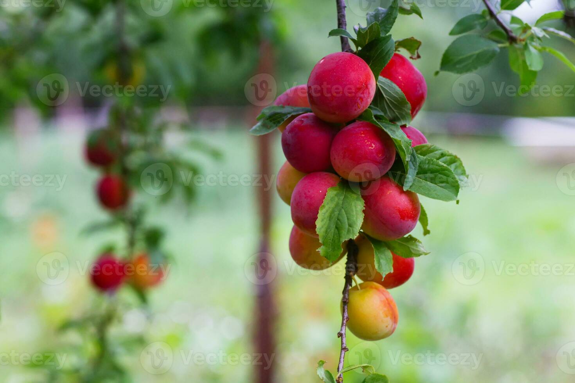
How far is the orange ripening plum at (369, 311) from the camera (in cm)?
84.8
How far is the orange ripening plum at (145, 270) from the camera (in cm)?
157.9
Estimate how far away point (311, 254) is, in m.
0.869
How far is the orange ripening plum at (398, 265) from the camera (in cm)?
86.4
